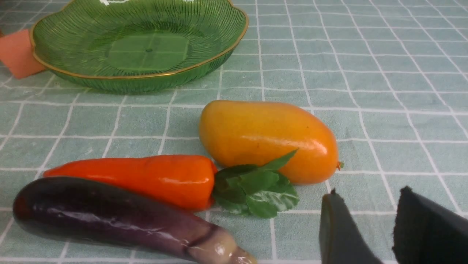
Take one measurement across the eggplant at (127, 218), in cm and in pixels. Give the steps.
Physical span ≈ 14.4 cm
Endpoints: (13, 200), (231, 236)
Span in the image = sqrt((231 - 13)^2 + (236 - 200)^2) = 221 px
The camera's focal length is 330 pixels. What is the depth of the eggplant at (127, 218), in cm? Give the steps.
Distance = focal length * physical span / span in the image = 330 * 14.4 / 221 = 21.5 cm
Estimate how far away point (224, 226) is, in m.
0.25
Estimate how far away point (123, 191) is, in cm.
22.6
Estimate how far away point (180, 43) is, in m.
0.45
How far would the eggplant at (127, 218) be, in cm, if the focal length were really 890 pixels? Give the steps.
Distance = focal length * physical span / span in the image = 890 * 14.4 / 221 = 58.0 cm
